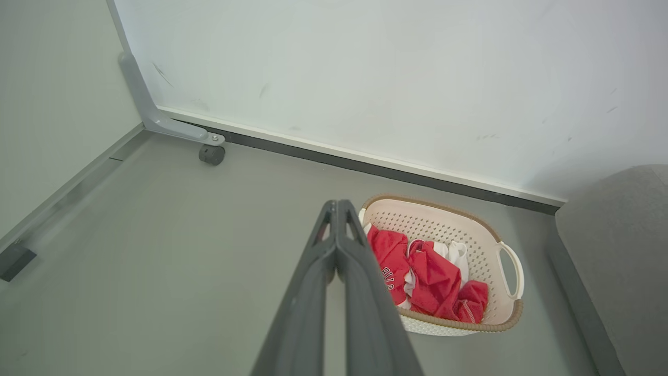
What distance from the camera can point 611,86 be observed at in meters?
0.504

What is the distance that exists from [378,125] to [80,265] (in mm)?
703

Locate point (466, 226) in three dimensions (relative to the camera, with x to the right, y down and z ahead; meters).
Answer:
(0.284, 0.058, 0.542)

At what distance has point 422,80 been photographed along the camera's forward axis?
1.820ft

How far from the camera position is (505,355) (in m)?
0.501

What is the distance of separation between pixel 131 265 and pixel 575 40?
0.967 meters

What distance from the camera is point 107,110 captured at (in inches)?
20.30

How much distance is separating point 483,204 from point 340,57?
0.591 meters

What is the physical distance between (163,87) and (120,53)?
13.9 centimetres

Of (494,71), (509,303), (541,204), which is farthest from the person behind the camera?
(541,204)

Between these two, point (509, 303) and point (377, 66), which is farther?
point (377, 66)

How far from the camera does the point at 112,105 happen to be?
0.524 m

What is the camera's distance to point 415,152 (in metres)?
0.694

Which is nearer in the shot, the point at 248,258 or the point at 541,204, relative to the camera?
the point at 248,258

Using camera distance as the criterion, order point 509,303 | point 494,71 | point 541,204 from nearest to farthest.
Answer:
point 509,303
point 494,71
point 541,204

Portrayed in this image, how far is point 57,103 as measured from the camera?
413 mm

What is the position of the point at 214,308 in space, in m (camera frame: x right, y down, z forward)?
(-0.223, 0.202, 0.462)

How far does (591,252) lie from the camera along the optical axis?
0.512 m

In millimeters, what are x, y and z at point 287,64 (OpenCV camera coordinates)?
(-107, -305, 566)

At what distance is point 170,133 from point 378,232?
57.5cm

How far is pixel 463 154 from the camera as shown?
677 mm

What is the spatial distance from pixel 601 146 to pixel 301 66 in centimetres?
76.6
